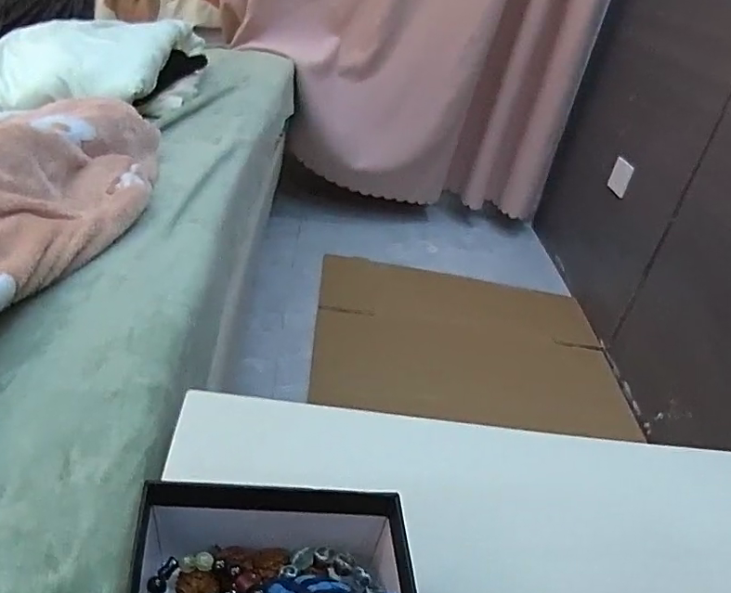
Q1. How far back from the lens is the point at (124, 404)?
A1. 12 inches

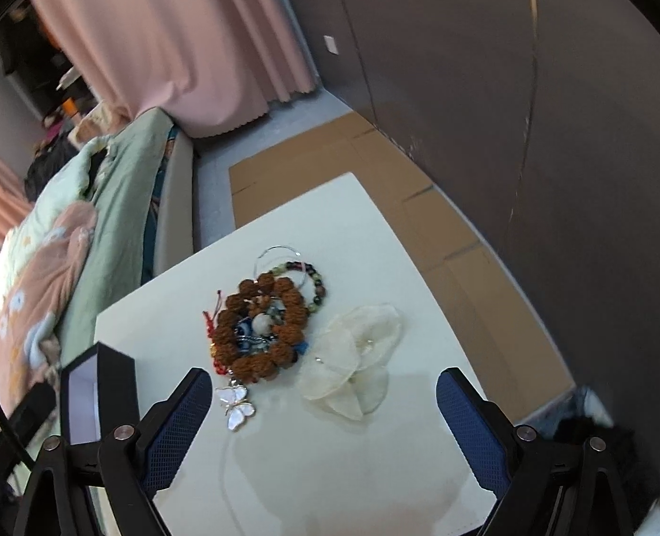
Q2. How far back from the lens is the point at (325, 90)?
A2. 58 inches

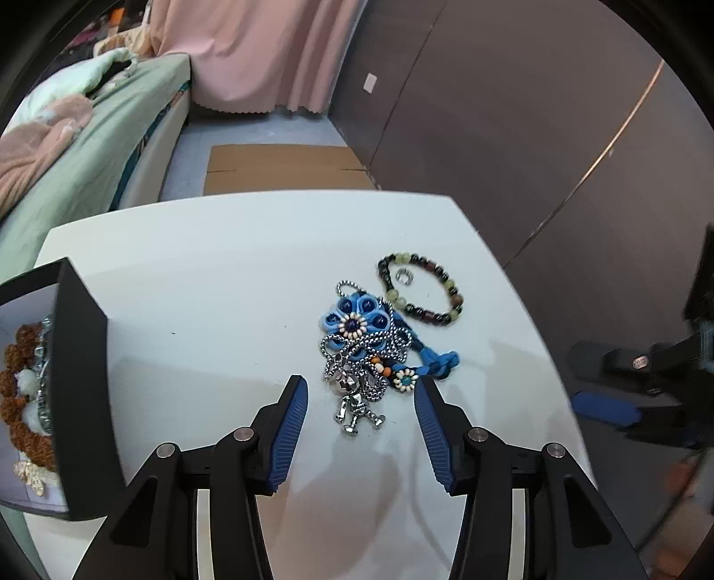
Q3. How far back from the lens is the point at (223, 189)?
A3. 31 inches

